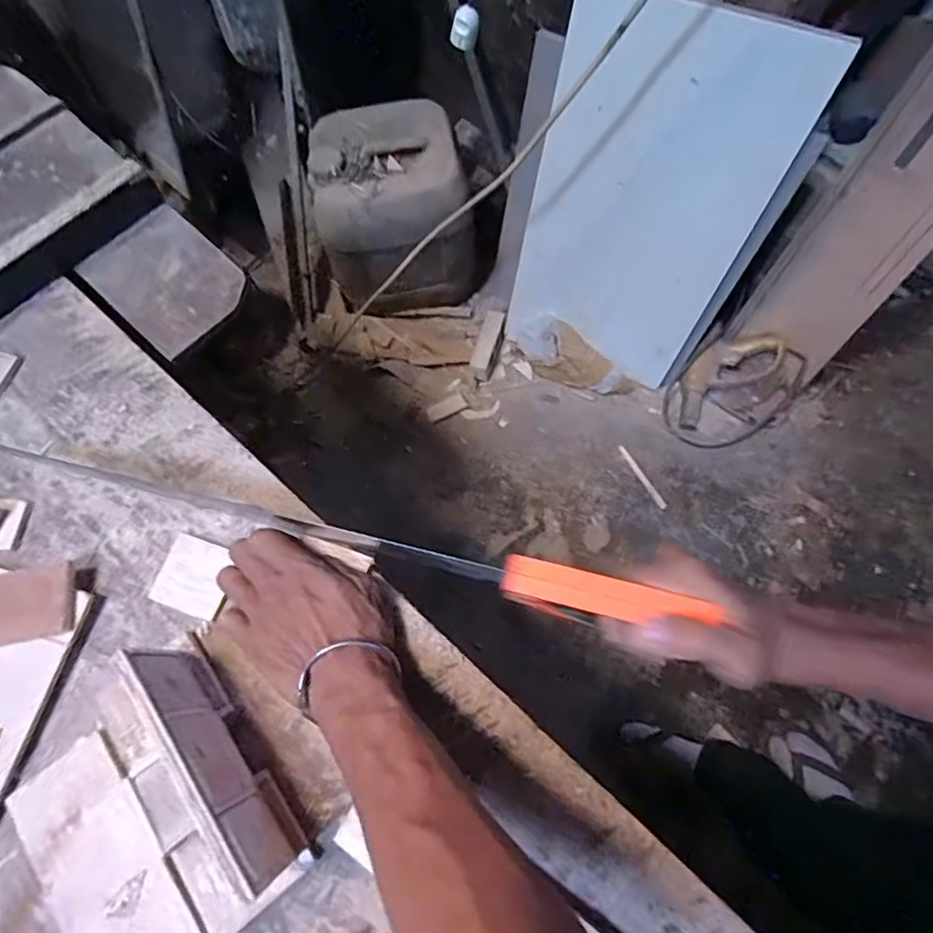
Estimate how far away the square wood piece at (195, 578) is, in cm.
42.0
